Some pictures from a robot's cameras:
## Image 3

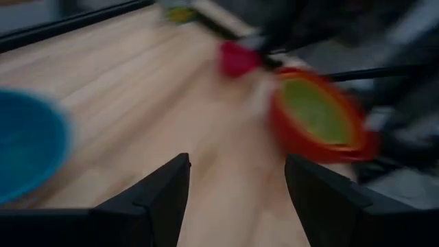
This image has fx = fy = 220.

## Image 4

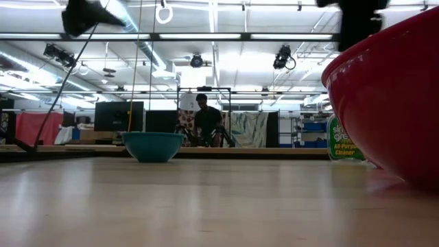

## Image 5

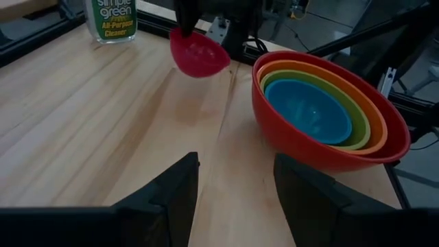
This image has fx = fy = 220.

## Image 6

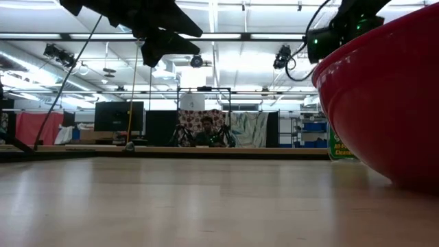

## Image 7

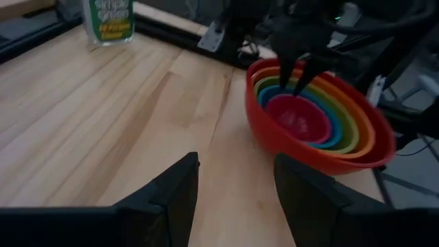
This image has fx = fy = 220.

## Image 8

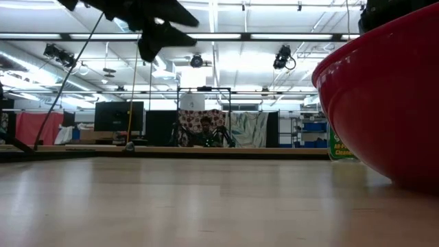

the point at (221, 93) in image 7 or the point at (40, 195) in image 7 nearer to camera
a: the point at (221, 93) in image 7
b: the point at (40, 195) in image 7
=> b
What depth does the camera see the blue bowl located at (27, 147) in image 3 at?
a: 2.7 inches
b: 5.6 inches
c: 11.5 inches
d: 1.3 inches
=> c
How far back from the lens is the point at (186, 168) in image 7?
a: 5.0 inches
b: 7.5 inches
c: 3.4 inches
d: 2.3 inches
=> c
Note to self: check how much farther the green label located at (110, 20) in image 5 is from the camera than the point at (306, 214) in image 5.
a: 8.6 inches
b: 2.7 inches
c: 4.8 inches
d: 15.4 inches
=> d
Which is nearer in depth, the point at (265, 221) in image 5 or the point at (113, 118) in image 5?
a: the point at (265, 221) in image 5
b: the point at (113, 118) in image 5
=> a
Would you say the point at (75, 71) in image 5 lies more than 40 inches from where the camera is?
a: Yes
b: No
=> b
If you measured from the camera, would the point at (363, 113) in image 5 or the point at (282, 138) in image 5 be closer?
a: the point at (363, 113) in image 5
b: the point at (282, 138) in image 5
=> b
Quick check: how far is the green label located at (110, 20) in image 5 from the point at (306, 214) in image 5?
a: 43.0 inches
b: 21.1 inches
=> b
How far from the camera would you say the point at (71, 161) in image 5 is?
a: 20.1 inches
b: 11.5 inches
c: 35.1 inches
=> b
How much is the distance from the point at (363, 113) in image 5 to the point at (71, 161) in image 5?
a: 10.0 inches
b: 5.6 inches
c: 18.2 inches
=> c
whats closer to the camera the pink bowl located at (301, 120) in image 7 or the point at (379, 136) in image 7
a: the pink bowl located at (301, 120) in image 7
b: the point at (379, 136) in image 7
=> b
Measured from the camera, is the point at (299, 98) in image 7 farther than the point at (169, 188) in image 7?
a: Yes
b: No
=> a
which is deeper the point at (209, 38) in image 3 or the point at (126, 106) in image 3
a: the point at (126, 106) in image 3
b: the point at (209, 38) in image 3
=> b
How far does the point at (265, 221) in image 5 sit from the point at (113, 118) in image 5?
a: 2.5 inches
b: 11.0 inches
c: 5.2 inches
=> b
